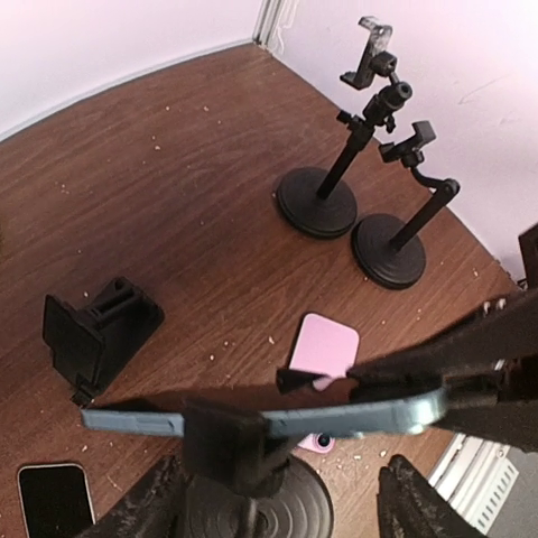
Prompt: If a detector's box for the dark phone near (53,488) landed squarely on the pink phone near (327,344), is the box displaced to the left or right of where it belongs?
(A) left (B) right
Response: (B)

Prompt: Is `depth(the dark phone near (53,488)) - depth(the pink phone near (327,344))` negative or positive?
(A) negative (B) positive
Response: (A)

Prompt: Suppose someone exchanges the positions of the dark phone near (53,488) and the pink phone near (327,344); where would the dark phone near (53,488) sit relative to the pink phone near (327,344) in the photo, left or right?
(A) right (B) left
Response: (A)

